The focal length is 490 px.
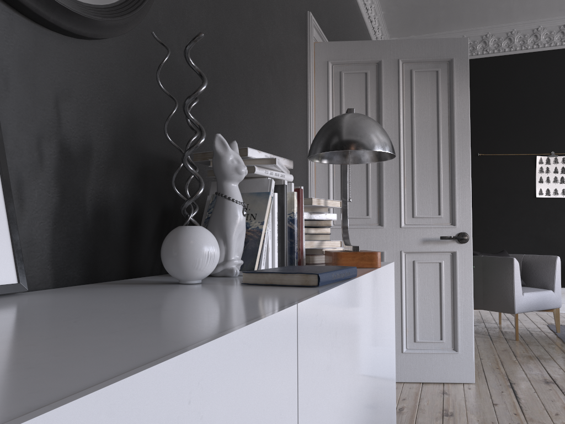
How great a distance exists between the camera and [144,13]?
1.46 m

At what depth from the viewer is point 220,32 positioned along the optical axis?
6.67 feet

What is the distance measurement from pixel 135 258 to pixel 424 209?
7.91 feet

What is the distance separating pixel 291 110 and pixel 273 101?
12.4 inches

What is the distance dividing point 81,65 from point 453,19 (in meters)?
6.41

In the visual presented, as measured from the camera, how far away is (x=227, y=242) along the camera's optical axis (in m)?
1.32

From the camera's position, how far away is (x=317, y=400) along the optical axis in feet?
2.88

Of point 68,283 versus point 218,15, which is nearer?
point 68,283

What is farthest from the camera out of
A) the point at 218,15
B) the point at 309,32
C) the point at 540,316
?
the point at 540,316

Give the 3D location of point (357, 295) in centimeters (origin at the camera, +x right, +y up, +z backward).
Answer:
(19, -19, -127)

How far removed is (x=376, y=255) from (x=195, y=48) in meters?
1.01

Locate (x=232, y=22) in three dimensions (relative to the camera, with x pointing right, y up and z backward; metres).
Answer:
(-0.22, 0.87, -2.15)

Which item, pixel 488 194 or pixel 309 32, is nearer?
pixel 309 32

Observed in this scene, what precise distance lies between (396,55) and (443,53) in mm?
322

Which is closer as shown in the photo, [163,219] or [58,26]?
[58,26]

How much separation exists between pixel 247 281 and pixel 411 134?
103 inches

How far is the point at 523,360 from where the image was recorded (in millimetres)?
3939

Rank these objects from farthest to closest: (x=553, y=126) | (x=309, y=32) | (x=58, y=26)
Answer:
(x=553, y=126) → (x=309, y=32) → (x=58, y=26)

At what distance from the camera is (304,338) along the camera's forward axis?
2.65 feet

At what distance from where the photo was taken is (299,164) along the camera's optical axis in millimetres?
3104

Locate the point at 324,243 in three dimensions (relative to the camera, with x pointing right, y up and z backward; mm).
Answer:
(172, -91, -2022)

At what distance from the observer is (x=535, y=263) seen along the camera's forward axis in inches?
206

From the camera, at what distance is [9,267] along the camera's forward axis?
0.92 meters
